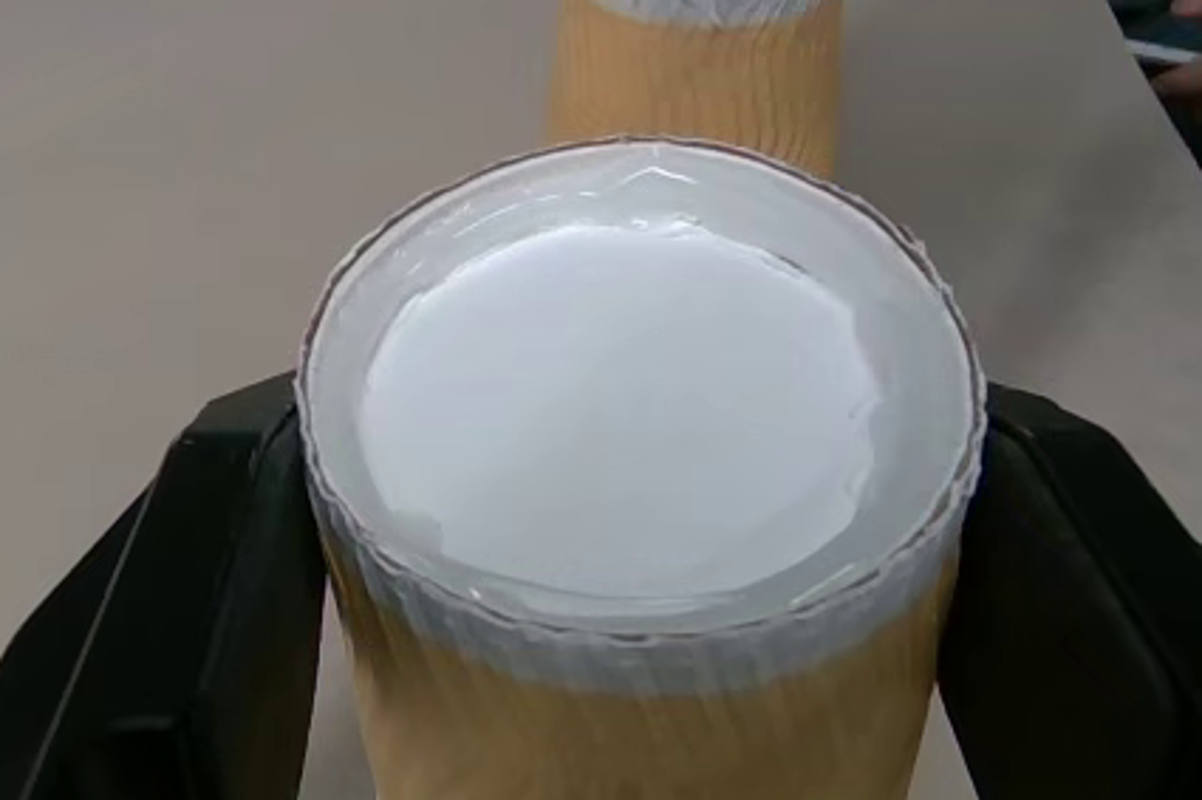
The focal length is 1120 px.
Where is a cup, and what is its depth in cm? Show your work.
Position in the image: (640, 397)
Endpoints: (335, 574), (951, 565)
Apparent size = √((951 - 335)² + (574 - 565)²) = 616 px
True size ≈ 4.4 cm
Depth = focal length × true size / apparent size = 1120 × 4.4 / 616 = 8.0 cm
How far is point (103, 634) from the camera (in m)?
0.065
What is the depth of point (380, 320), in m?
0.094
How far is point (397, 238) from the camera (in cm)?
9.8
